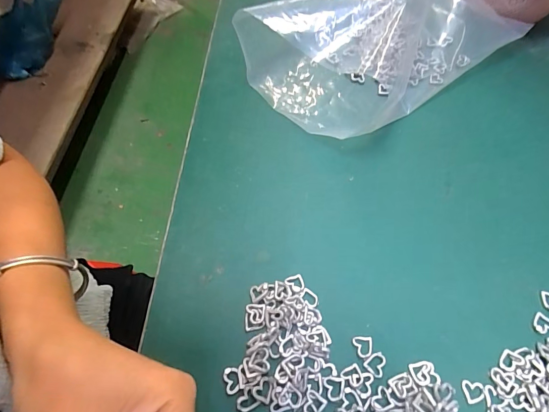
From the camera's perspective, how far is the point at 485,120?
0.350m

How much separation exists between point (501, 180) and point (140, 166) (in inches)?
44.89

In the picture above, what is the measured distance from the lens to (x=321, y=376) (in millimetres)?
232

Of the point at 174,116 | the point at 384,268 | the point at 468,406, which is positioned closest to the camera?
the point at 468,406

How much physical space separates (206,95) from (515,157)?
1.056 feet

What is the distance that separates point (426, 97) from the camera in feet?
1.183

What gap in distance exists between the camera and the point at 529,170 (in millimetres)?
320

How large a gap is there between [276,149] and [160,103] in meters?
1.158

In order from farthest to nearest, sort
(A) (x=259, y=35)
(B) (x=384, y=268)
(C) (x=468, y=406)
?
(A) (x=259, y=35) → (B) (x=384, y=268) → (C) (x=468, y=406)

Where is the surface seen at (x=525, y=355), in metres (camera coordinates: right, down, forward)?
(0.179, 0.107, 0.233)

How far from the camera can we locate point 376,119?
345 mm

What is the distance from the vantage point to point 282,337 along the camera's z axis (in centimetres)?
24.5

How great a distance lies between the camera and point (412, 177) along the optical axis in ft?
1.041

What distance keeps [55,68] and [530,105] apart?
52.23 inches

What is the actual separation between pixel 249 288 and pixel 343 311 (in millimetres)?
74

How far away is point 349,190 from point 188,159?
0.499ft

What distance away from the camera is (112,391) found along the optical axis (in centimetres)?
16.3

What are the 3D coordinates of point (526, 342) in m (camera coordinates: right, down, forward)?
(0.186, 0.101, 0.242)

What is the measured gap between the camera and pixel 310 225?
0.297 metres

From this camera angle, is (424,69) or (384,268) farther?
(424,69)

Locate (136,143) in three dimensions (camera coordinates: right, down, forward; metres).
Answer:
(-0.487, -0.224, 1.283)

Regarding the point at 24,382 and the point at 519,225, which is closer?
the point at 24,382

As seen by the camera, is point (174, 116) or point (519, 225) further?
point (174, 116)
